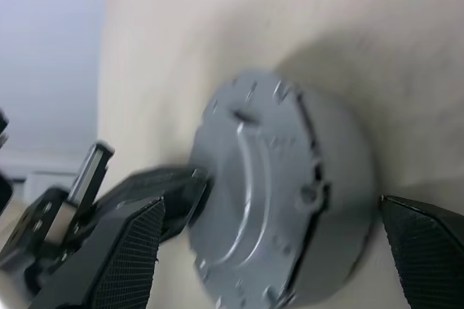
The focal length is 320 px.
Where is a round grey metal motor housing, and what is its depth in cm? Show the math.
Location: (279, 233)
Edge pixels: (282, 308), (284, 79)
Span in the image = sqrt((284 - 282)**2 + (308 - 79)**2) = 229 px
Real span ~ 6.7 cm
Depth = focal length * real span / span in the image = 320 * 6.7 / 229 = 9.4 cm
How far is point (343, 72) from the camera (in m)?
0.117
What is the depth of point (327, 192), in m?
0.086
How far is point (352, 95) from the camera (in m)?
0.113
